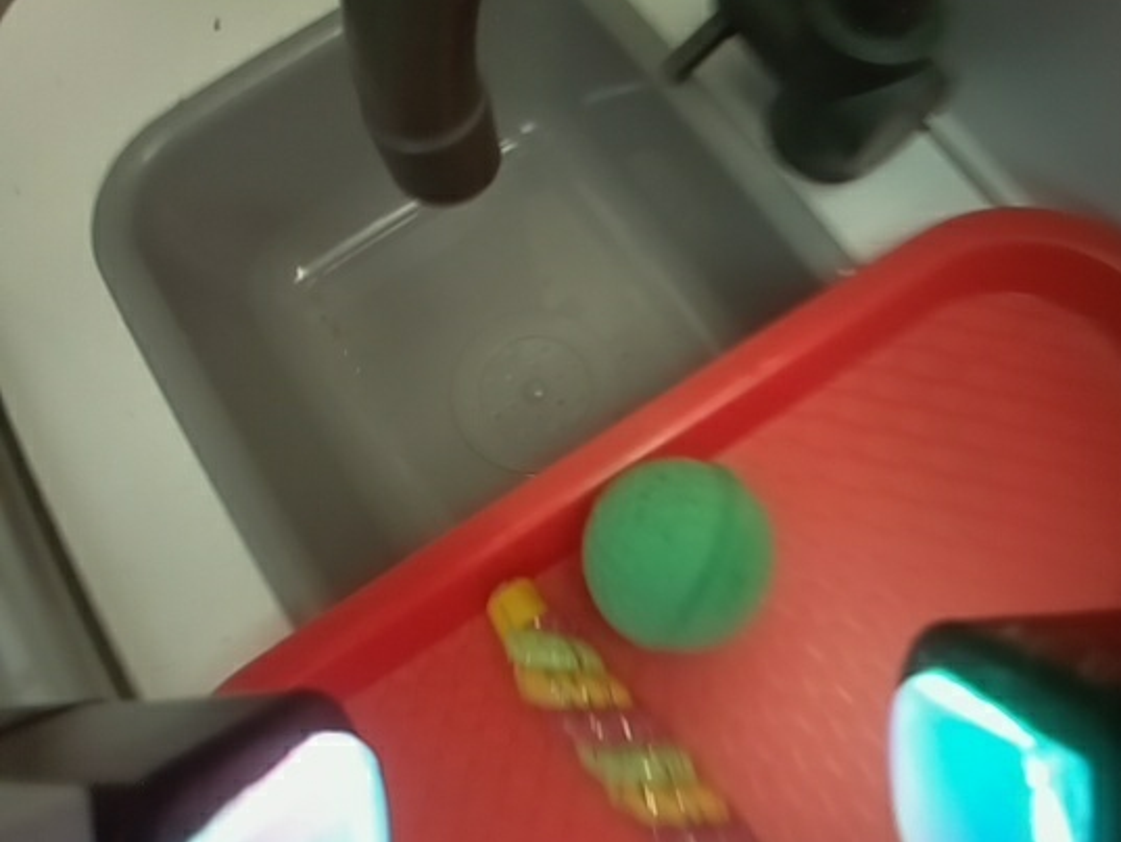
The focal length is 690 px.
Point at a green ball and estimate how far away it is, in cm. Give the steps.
Location: (677, 554)
Edges: (678, 458), (678, 650)
Size in the image = 650 − 458 = 192 px
True size ≈ 3.9 cm
Distance = focal length × true size / size in the image = 690 × 3.9 / 192 = 14.0 cm
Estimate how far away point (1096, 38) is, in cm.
15.7
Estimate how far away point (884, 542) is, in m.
0.168
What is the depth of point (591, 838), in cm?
15.3
